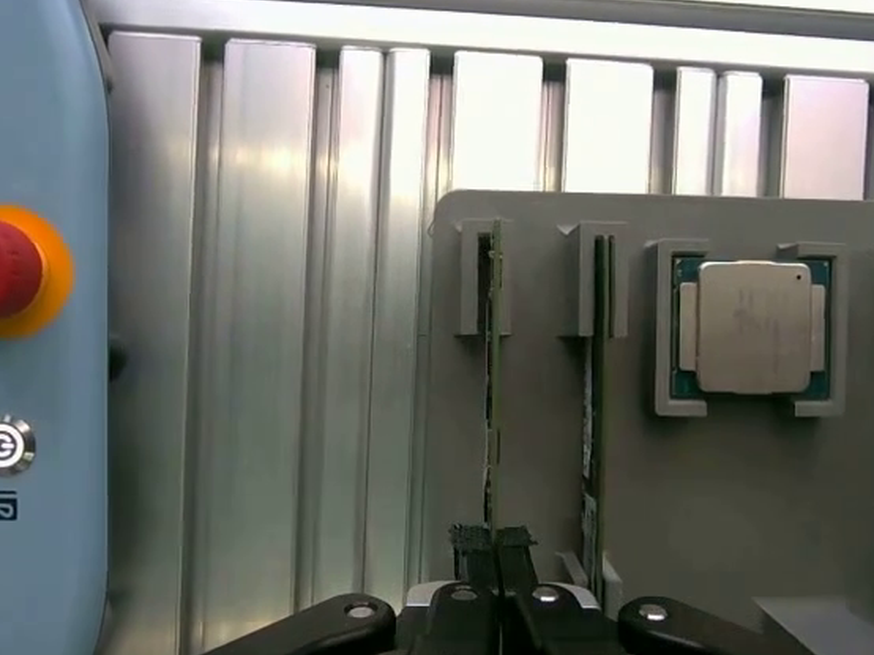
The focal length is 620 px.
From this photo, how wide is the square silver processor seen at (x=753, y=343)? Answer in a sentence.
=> Width-wise, the square silver processor seen at (x=753, y=343) comes in at 3.9 cm.
